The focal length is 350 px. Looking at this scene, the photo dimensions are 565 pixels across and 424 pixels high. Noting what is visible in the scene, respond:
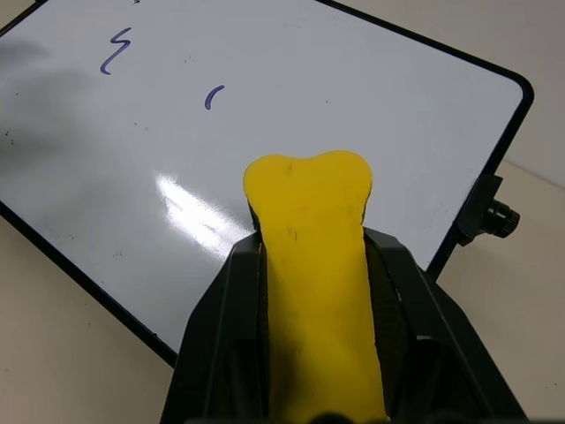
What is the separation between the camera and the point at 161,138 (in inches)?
6.95

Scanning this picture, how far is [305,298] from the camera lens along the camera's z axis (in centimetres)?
8.4

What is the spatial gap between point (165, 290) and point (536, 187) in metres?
0.234

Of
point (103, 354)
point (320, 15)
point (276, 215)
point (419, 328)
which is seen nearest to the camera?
point (419, 328)

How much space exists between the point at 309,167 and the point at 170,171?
92mm

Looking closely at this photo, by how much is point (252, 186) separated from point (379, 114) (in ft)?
0.342

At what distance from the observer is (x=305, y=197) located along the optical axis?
95mm

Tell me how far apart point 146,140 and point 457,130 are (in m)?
0.153

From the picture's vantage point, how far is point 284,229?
0.300 feet

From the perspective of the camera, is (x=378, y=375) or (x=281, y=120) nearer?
(x=378, y=375)

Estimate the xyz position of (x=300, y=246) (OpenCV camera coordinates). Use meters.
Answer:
(0.006, 0.009, 0.089)

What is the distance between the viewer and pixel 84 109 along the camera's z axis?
18.8 cm

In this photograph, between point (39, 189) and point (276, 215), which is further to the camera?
point (39, 189)

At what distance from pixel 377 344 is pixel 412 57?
0.538ft

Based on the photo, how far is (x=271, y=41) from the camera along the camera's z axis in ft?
0.651

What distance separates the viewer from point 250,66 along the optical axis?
0.629 feet

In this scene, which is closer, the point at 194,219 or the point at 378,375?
the point at 378,375

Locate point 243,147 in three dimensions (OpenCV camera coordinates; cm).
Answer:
(-1.7, -3.1, 17.1)

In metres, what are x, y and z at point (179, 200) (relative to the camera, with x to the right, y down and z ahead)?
(-0.045, -0.005, 0.161)

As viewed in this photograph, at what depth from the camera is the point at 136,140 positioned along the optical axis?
17.7 cm

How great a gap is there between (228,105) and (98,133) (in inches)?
2.72

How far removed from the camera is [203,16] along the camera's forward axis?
210mm

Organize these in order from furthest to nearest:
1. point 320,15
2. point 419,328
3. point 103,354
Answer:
point 320,15 > point 103,354 > point 419,328
